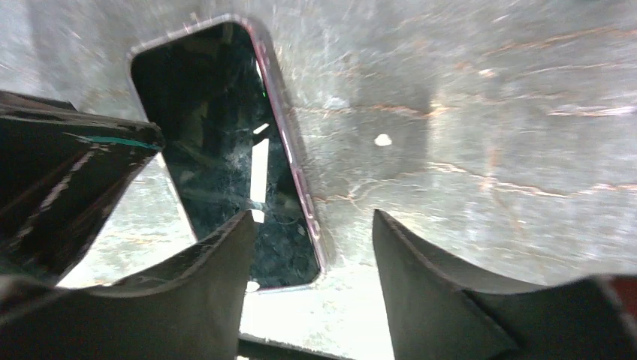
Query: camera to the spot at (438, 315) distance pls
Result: 69 mm
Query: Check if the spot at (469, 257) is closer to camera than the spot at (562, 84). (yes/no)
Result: no
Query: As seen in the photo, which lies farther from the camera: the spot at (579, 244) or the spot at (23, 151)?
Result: the spot at (579, 244)
